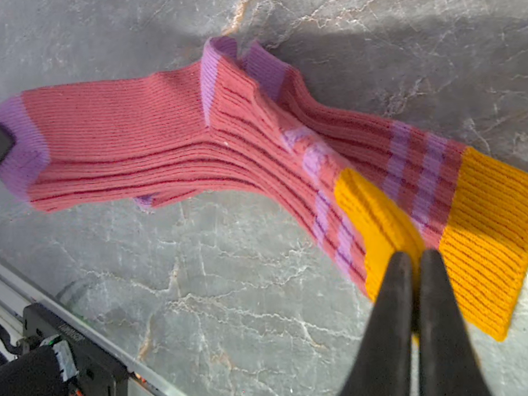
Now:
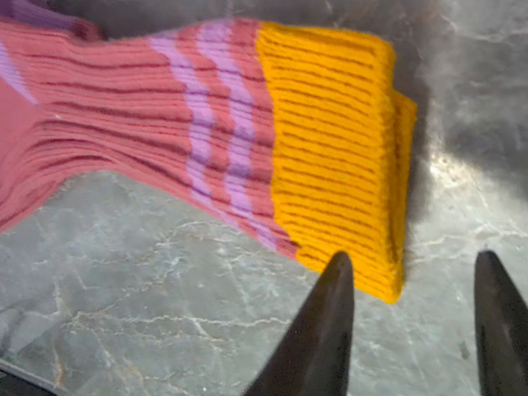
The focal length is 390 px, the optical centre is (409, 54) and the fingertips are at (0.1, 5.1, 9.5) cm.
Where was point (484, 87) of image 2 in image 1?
out of view
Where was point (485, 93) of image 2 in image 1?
out of view
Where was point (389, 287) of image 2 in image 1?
[502, 327]
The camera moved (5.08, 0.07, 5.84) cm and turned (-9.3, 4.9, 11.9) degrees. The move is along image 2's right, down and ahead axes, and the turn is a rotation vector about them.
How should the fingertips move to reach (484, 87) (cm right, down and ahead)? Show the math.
In image 1: out of view, so can't triangulate
Estimated depth ≈ 11.0 cm
Right of the camera = (x - centre x) × depth / focal length = (484 - 409) × 11.0 / 390 = 2.1 cm
Down from the camera = (y - centre y) × depth / focal length = (87 - 54) × 11.0 / 390 = 0.9 cm
From the fingertips = (right, down, depth) - fingertips = (2.1, 0.9, 11.0) - (0.1, 5.1, 9.5) = (2.0, -4.2, 1.5) cm
Would closing now pinch that exact spot? no
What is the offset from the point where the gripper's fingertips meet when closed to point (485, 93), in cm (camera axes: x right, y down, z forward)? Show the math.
In image 1: out of view, so can't triangulate
Estimated depth ≈ 11.1 cm
Right of the camera = (x - centre x) × depth / focal length = (485 - 409) × 11.1 / 390 = 2.2 cm
Down from the camera = (y - centre y) × depth / focal length = (93 - 54) × 11.1 / 390 = 1.1 cm
From the fingertips = (right, down, depth) - fingertips = (2.2, 1.1, 11.1) - (0.1, 5.1, 9.5) = (2.1, -4.0, 1.6) cm
Would closing now pinch that exact spot? no
